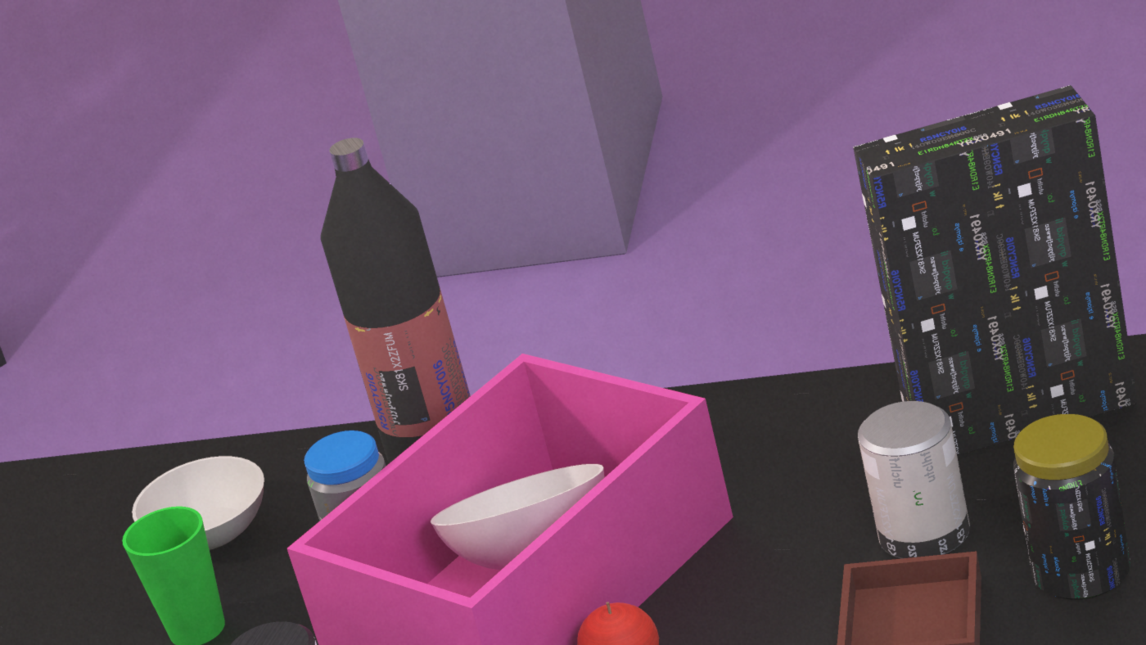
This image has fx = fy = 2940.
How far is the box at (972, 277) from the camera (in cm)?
238.2
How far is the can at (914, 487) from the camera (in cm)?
233.3
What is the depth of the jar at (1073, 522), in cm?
224.8
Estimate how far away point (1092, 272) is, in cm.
240.4
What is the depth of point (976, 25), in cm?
451.1
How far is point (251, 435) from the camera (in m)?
2.746
